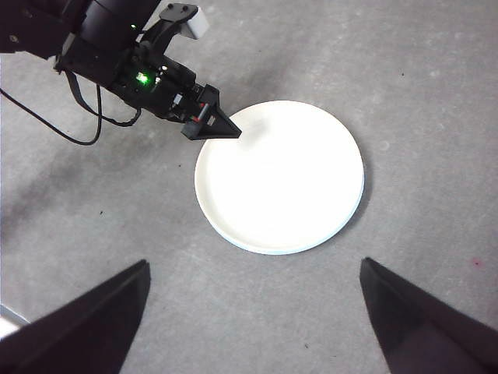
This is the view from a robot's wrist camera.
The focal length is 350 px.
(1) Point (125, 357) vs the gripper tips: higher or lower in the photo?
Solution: Lower.
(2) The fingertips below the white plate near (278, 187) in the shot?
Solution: Yes.
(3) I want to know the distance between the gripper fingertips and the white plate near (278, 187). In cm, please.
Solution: 32.0 cm.
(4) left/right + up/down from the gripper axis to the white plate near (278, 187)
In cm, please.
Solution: 3.0 cm to the right, then 8.9 cm down.
